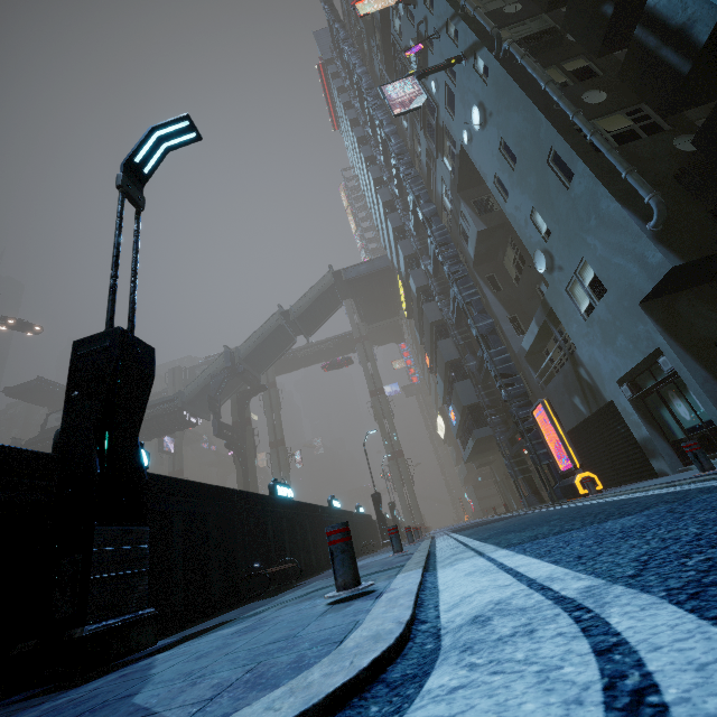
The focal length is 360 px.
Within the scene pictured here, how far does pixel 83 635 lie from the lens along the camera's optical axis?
2549mm

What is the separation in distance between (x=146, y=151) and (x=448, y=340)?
19669 millimetres

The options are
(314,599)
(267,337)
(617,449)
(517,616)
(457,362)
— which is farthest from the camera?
(267,337)

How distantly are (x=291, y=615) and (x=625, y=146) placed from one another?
12.8m

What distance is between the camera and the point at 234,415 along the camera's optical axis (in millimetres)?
41156

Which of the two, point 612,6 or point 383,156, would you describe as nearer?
point 612,6

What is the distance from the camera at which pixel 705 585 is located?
1134 millimetres

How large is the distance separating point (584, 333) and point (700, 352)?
12.0 feet

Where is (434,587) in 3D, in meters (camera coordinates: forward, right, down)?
(2.69, 0.57, 1.72)

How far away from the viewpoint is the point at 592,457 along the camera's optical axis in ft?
46.8

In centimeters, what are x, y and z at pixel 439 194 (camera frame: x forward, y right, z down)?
(2327, 527, -1065)

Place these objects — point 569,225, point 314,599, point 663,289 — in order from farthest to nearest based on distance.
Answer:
point 569,225 → point 663,289 → point 314,599

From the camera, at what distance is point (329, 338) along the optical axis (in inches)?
2243

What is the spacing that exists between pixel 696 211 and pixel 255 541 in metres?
12.3

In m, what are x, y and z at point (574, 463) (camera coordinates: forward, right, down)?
(11.82, 7.11, 3.45)

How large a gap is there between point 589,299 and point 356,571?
37.3ft

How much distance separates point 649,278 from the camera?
8.63 meters

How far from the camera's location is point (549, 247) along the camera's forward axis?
492 inches

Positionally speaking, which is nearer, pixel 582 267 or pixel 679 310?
pixel 679 310

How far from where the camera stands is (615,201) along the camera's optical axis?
29.3 feet

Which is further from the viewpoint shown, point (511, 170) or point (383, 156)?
point (383, 156)

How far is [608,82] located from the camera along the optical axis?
10.7 m

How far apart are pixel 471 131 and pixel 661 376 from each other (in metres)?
12.6
